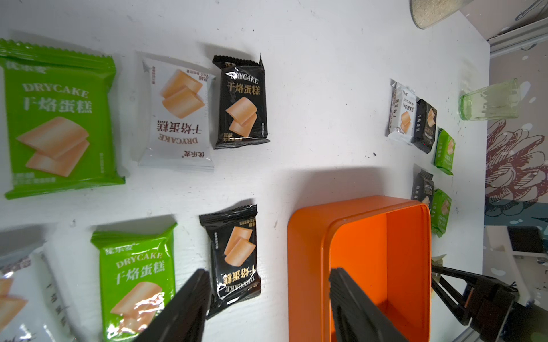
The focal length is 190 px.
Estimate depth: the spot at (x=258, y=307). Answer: about 19.7 cm
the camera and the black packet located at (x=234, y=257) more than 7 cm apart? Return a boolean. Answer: true
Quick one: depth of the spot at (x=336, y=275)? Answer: about 8.8 cm
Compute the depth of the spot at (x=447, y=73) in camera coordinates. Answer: about 40.8 cm
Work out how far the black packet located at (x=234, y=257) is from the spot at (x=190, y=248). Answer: about 3.8 cm
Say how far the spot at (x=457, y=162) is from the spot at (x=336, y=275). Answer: about 53.3 cm
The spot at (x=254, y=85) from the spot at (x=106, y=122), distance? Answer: about 11.3 cm
